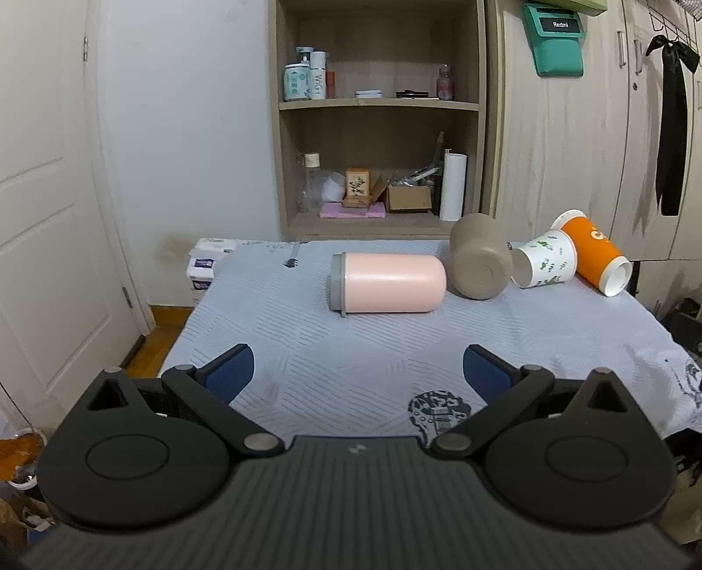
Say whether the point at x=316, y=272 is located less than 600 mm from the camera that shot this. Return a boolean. true
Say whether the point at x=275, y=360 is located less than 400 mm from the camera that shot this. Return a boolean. true
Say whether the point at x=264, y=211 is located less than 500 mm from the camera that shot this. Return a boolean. false
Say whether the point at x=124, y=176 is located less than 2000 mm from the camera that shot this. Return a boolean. true
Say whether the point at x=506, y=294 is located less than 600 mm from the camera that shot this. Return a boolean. true
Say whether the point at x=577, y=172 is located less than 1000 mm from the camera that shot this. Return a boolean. true
